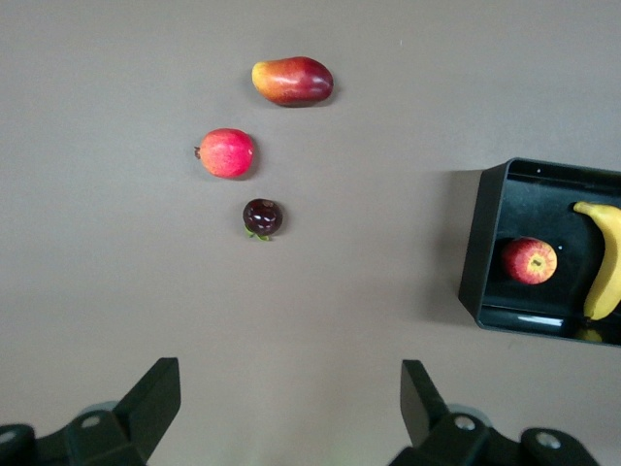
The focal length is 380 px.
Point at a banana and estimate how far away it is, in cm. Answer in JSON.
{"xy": [604, 293], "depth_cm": 57.8}
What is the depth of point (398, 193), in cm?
61.0
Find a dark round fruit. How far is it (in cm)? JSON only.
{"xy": [262, 213], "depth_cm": 56.8}
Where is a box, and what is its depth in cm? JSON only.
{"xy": [527, 198], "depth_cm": 60.5}
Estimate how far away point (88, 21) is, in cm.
58.7
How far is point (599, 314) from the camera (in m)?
0.59
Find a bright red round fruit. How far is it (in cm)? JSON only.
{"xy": [225, 152], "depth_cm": 54.1}
